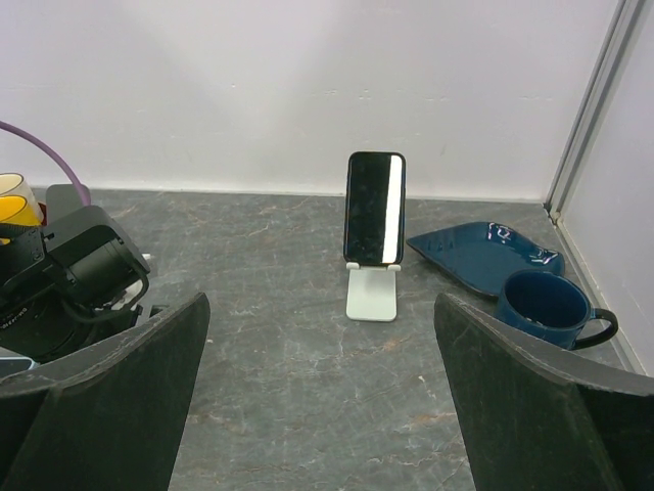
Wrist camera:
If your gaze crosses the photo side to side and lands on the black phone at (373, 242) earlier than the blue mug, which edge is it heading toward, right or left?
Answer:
right
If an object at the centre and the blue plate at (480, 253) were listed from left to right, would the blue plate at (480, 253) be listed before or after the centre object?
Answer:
after
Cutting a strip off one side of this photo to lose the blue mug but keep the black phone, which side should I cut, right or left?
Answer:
right
